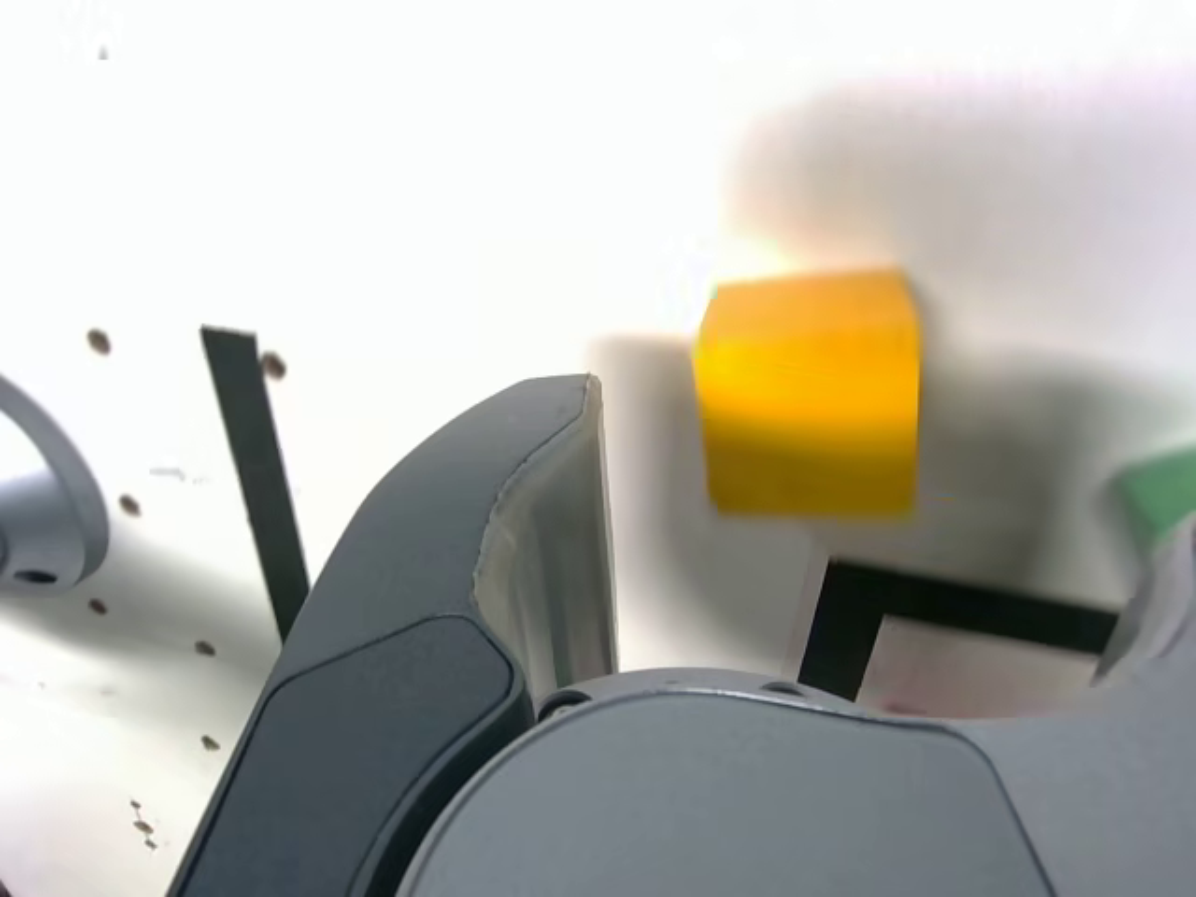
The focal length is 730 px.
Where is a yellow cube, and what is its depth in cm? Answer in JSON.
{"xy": [804, 359], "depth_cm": 13.4}
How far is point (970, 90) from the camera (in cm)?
14.0
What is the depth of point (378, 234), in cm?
18.7
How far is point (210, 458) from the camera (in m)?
0.243
